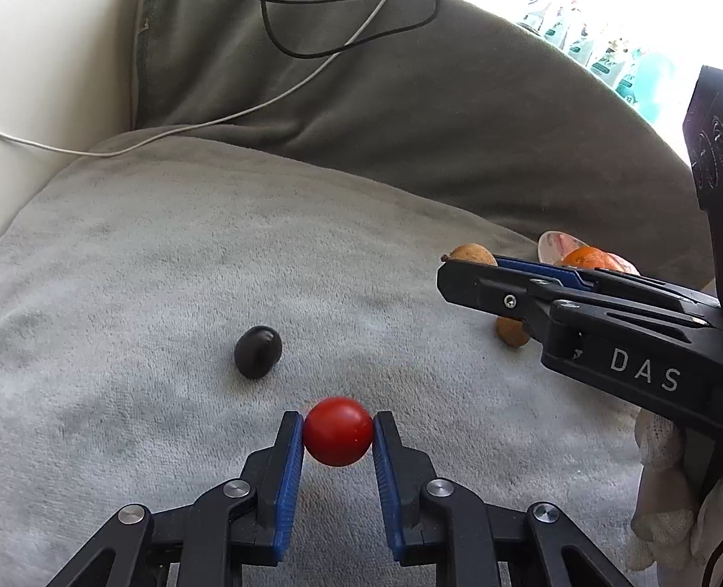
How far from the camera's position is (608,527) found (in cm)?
13.6

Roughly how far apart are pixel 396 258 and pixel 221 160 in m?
0.16

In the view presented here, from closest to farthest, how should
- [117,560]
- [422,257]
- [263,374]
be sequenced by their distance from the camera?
1. [117,560]
2. [263,374]
3. [422,257]

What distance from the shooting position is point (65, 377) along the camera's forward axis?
112 millimetres

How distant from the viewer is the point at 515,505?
13.7 centimetres

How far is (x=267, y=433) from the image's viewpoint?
5.24 inches

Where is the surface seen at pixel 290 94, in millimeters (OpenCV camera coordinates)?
(-61, -183, 280)

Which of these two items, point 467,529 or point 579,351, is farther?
point 579,351

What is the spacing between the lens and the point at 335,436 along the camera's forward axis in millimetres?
104

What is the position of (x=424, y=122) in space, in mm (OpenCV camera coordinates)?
(59, -158, 294)

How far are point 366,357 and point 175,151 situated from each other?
0.23 m

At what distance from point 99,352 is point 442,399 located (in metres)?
0.17

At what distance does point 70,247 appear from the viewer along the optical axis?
0.16m

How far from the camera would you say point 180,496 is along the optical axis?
0.10m

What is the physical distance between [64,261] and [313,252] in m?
0.15

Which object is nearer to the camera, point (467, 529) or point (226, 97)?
point (467, 529)

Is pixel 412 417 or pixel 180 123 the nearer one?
pixel 412 417

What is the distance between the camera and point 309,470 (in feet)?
0.42

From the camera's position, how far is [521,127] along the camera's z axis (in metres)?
0.29

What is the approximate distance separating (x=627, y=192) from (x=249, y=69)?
413 mm

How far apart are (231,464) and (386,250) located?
16.5cm

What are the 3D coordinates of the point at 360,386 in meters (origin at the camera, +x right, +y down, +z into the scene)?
(0.000, 0.044, 0.164)

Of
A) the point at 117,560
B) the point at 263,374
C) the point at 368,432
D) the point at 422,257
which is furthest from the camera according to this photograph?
the point at 422,257
